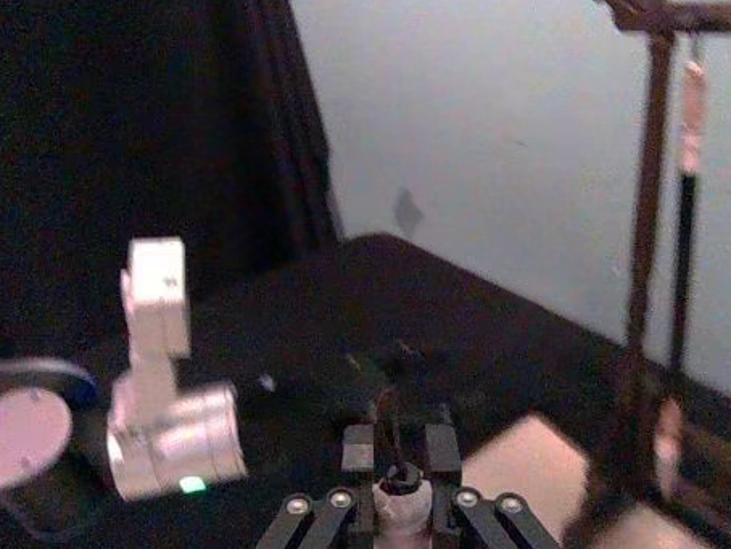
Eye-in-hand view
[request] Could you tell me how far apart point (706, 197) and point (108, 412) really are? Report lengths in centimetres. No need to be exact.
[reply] roughly 45 centimetres
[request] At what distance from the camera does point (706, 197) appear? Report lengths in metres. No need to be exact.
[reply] Estimated at 0.48 metres.
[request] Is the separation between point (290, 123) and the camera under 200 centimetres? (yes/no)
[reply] yes
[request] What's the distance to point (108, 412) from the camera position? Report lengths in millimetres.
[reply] Point (108, 412) sits about 370 millimetres away.
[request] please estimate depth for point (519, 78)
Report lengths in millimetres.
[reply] It's about 590 millimetres away.
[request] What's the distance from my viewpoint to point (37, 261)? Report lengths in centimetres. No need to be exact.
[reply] The depth is 80 centimetres.
